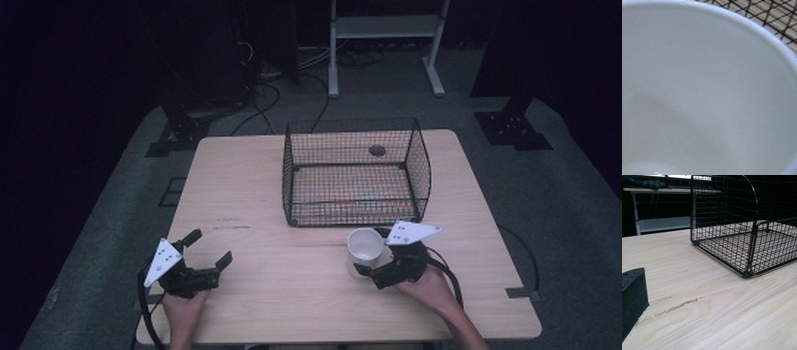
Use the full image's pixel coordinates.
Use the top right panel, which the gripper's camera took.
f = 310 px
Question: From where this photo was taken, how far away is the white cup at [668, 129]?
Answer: 14.2 centimetres.

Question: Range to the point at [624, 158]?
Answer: 14.9 centimetres.

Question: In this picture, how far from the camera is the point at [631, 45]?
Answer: 10.9 centimetres.

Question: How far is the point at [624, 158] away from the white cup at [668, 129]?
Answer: 2.9 centimetres.

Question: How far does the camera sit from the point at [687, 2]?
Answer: 10.4 centimetres.

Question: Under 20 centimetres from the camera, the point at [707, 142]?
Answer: Yes.

